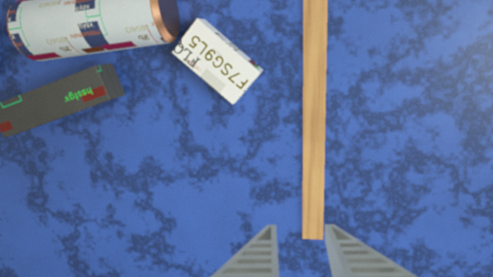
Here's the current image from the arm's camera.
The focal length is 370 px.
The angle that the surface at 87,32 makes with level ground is 23 deg.
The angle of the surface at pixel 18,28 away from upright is 89 deg.
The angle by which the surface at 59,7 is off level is 27 deg.
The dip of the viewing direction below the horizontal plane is 71 deg.
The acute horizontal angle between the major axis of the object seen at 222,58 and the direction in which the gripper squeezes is 41 deg.
